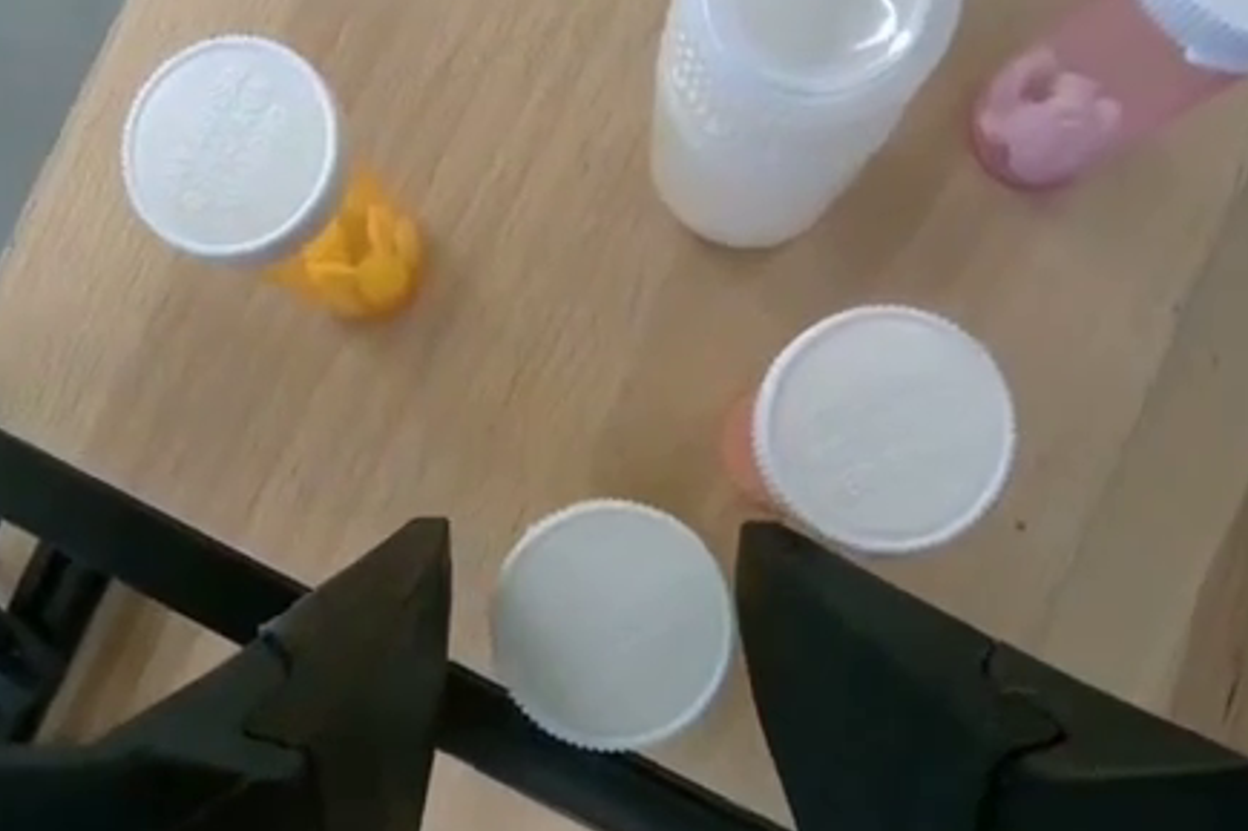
Query: If one person said the orange bottle @ (260, 162) is left of the white-capped bottle @ (605, 619) and another said the white-capped bottle @ (605, 619) is left of the orange bottle @ (260, 162), which claim would be right, the first claim or the second claim?
Result: the first claim
Query: Which direction, left or right, must x grow across the image so that the pink bottle @ (1120, 70) gets a larger x than the white-capped bottle @ (605, 619)?
Result: right
Query: If fog creeps into the image from the bottom edge, which of the white-capped bottle @ (605, 619) or the orange bottle @ (260, 162) is swallowed first?
Result: the white-capped bottle
Query: If the orange bottle @ (260, 162) stays put and the pink bottle @ (1120, 70) is nudged so they touch, which way is the pink bottle @ (1120, 70) nudged, right or left, as the camera sees it?
Result: left
